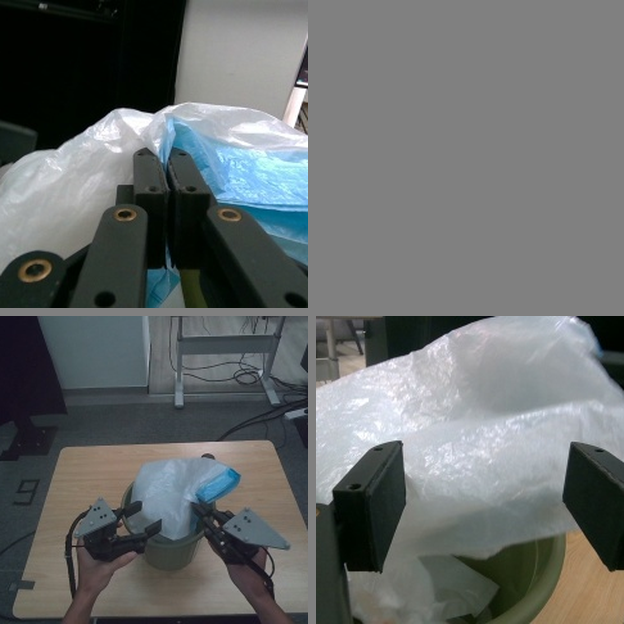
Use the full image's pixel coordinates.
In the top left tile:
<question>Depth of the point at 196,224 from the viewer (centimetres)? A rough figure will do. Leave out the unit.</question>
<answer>8</answer>
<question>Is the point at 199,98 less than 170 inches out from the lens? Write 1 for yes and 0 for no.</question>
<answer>1</answer>
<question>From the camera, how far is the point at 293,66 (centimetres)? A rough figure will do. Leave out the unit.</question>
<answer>164</answer>
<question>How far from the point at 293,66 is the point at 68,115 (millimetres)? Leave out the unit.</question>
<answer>1303</answer>
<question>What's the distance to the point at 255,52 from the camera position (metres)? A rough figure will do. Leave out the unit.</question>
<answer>1.70</answer>
